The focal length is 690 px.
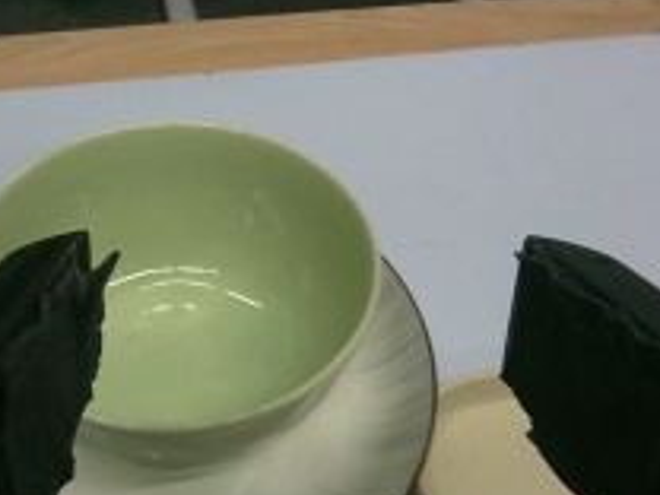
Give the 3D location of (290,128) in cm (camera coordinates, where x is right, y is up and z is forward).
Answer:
(-2.2, 6.2, 36.4)

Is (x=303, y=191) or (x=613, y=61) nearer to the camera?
(x=303, y=191)

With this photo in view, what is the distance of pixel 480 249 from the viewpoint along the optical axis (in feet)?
1.05

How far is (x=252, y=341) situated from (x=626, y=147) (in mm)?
247

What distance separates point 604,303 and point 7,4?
178.5cm

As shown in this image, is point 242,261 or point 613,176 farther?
point 613,176

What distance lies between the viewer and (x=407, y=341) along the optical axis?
0.799ft

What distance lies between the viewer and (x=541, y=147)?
0.38 metres

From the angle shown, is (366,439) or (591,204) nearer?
(366,439)

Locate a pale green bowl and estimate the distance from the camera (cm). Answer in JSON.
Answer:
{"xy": [195, 268], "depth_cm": 26.7}

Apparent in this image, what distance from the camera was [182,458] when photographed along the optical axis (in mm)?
174

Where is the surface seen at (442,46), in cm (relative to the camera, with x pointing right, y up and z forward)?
(7.5, 13.7, 48.5)

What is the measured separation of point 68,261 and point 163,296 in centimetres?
18.2

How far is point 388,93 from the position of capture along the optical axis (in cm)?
39.9

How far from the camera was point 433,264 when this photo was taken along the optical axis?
30.8 cm

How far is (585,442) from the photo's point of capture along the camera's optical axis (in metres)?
0.09

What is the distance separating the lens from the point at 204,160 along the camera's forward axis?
24.2cm
